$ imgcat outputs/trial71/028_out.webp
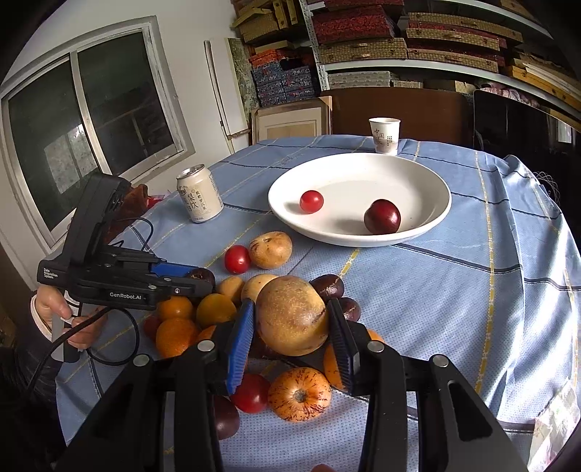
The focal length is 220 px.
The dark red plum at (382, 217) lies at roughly 21 cm from the camera.
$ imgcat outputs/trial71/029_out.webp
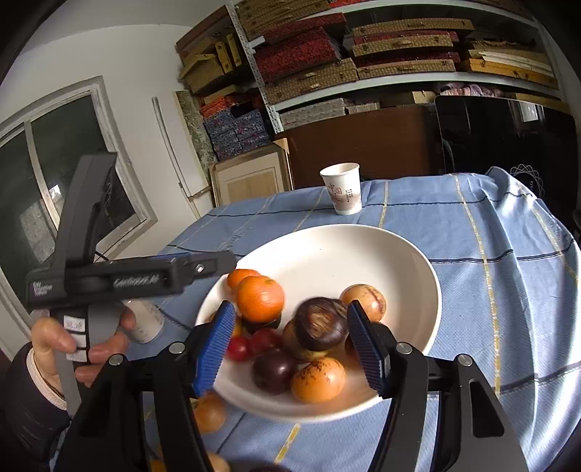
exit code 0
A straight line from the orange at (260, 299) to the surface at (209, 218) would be 52 cm long.
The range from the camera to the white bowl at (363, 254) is 28 cm.
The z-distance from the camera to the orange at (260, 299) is 19 cm.
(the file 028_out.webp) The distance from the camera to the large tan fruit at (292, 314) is 10 cm.
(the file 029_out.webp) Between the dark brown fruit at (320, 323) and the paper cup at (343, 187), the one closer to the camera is the dark brown fruit.
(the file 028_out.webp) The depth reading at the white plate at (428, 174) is 29 cm.
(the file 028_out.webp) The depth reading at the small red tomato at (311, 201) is 29 cm.
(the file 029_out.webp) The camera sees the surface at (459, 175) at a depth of 36 cm.
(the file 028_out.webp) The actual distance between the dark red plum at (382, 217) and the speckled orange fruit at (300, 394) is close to 18 cm.
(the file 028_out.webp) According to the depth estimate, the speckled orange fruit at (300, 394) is 12 cm from the camera.
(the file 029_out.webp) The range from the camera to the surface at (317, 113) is 111 cm.
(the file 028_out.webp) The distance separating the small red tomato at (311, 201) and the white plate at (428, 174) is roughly 19 cm.
